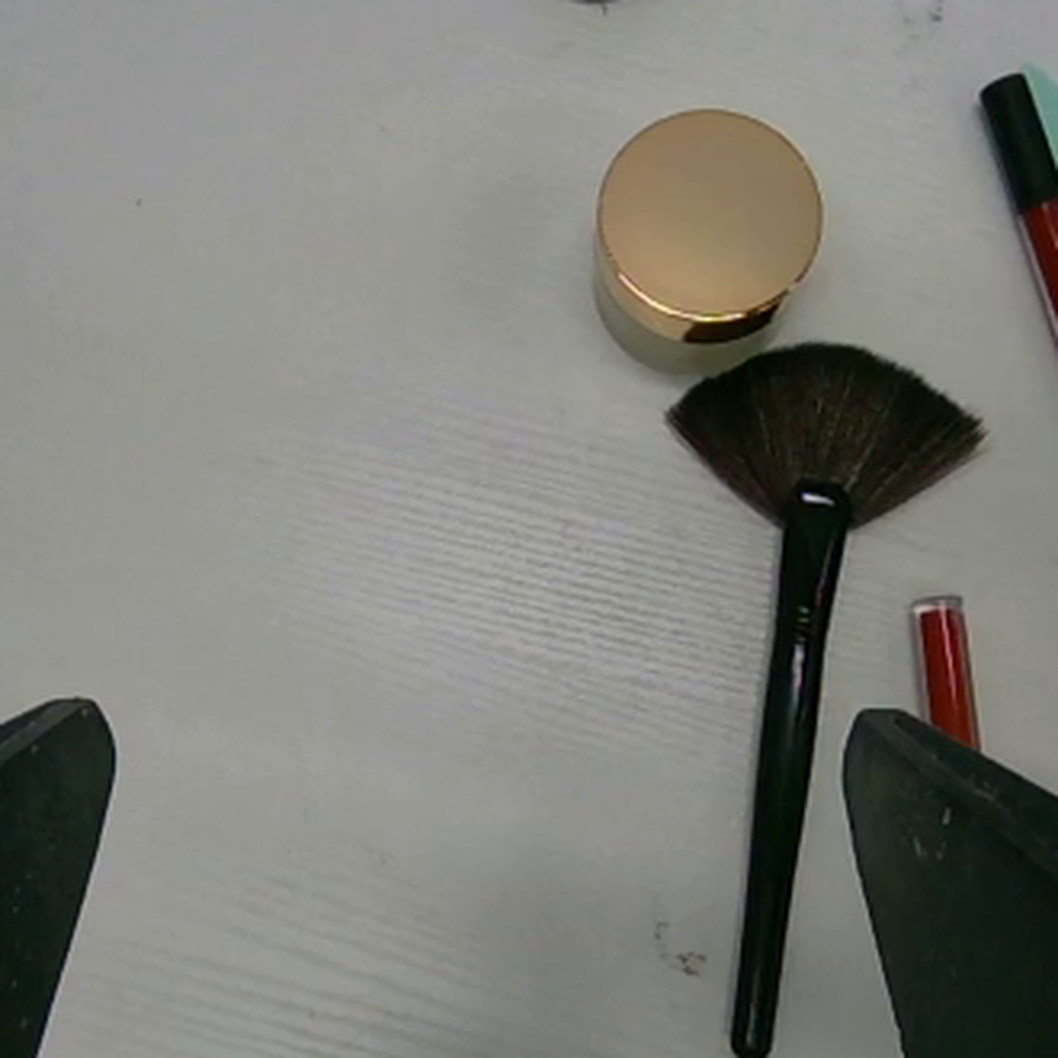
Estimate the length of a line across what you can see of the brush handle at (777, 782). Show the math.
True size ≈ 14.5 cm
Edges: (736, 1053), (822, 489)
Size in the image = √((822 − 736)² + (1053 − 489)²) = 571 px
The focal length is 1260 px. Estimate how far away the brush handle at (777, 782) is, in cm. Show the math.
Distance = focal length × true size / size in the image = 1260 × 14.5 / 571 = 32.0 cm
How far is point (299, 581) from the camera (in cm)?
34.1
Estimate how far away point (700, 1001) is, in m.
0.321
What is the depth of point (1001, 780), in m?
0.115
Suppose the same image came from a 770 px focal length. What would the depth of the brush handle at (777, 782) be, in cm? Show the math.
Distance = focal length × true size / size in the image = 770 × 14.5 / 571 = 19.6 cm
